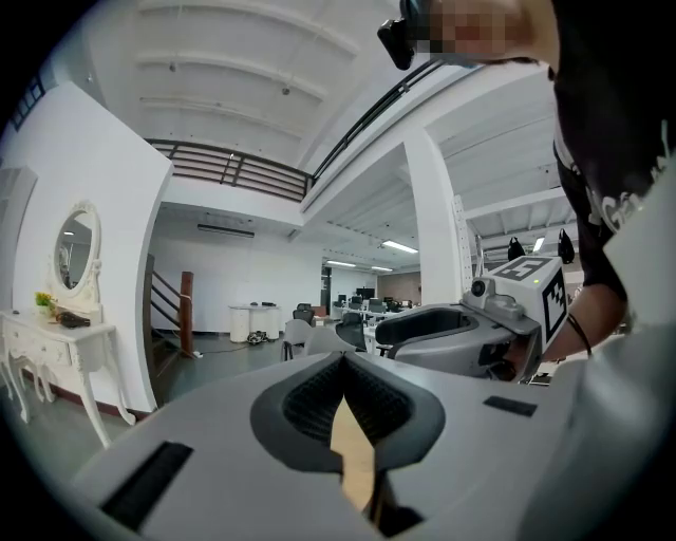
Operator: depth of the surface at (357, 203)
A: 2.58 m
B: 1.45 m
C: 8.22 m
D: 4.61 m
Robot: A: 2.58 m
Operator: Check whether the distance from the camera to the surface at (223, 364) is below 4 m.
A: Yes
B: No
Robot: A: Yes
Operator: From where this photo was taken, how far away is the surface at (317, 225)?
A: 3.09 m
B: 2.00 m
C: 0.83 m
D: 1.29 m
Robot: A: 3.09 m
Operator: How much farther away does the surface at (199, 280) sit than the surface at (351, 137)?
A: 0.61 m
B: 1.28 m
Robot: A: 0.61 m
Operator: How far away from the viewer does the surface at (338, 218) sit?
A: 3.15 m
B: 6.54 m
C: 1.51 m
D: 13.60 m
Robot: A: 3.15 m
